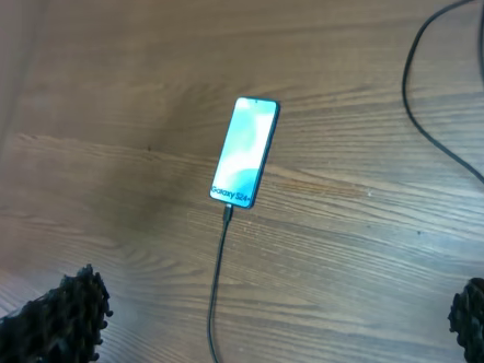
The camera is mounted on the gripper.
<question>The distance from the gripper fingertips to the phone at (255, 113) is what in inches?</question>
<answer>17.5</answer>
